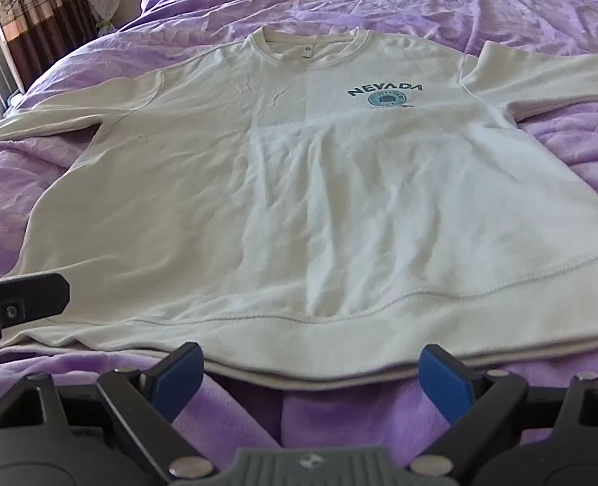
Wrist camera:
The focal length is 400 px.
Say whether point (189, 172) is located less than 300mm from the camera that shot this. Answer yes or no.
no
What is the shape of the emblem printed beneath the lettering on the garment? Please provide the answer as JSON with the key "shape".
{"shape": "round"}
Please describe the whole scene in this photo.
A cream long-sleeved sweatshirt with the word "NEVADA" on its chest is laid out on a purple, rumpled bedcover. Part of a brown curtain is visible in the upper left corner. Along the bottom are the dark jaws of a gripper with blue pads, and a dark object protrudes from the left edge.
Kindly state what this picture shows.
The picture shows a pale sweatshirt spread out on purple fabric, viewed from just behind a black gripper with blue pads.
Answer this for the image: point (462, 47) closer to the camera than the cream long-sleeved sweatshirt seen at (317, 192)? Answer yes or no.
no
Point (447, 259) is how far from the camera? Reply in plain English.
The camera is 262mm from point (447, 259).
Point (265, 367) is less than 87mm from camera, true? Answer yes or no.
no
